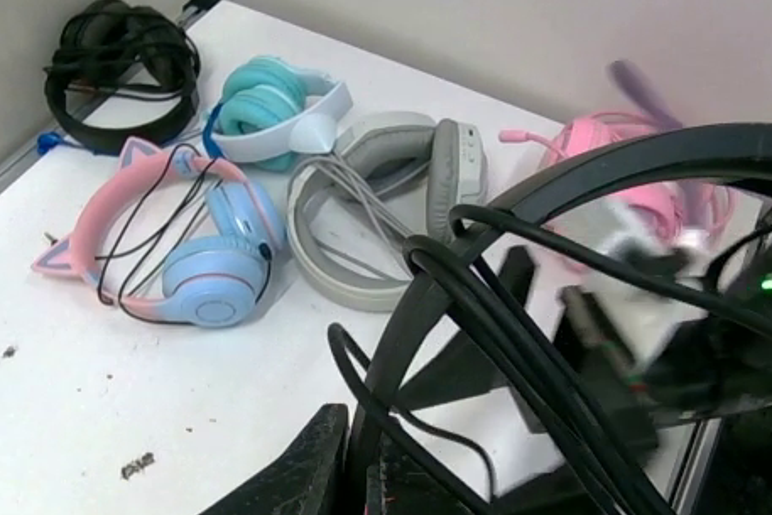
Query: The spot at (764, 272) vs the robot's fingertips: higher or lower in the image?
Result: Higher
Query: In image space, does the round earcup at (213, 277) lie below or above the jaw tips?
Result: Above
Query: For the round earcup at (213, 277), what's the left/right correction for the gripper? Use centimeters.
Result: Left 13.7cm
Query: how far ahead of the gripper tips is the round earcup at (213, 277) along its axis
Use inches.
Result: 12.1in
